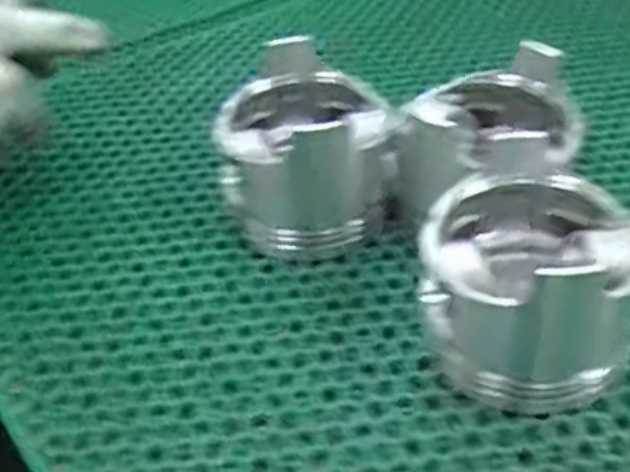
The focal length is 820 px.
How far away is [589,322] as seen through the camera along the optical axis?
12.49 inches

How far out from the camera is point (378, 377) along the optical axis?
350 mm

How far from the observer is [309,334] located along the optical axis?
1.222ft

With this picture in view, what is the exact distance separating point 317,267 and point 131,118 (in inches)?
7.20

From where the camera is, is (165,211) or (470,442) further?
(165,211)

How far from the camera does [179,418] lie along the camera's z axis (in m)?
0.342

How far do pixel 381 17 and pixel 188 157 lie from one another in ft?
0.656

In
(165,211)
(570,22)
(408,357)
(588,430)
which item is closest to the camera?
(588,430)

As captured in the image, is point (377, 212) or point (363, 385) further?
point (377, 212)

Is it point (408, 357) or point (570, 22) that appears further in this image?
point (570, 22)

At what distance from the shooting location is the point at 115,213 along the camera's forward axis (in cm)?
44.5

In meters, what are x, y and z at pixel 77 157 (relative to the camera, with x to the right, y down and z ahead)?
(-0.141, -0.047, 0.487)

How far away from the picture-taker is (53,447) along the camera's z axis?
336 millimetres

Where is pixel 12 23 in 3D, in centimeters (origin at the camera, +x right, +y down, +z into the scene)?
(-15.2, -10.6, 41.1)

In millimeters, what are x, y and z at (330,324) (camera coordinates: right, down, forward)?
(7, 41, 377)

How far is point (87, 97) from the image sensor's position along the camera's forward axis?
0.534 m

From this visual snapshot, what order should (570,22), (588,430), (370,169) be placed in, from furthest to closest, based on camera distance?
(570,22)
(370,169)
(588,430)

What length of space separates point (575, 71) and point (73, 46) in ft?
1.021

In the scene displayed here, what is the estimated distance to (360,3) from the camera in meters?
0.614

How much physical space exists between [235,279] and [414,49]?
0.246 m

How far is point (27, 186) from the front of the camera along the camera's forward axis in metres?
0.467

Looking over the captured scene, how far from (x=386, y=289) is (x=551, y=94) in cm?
12.2
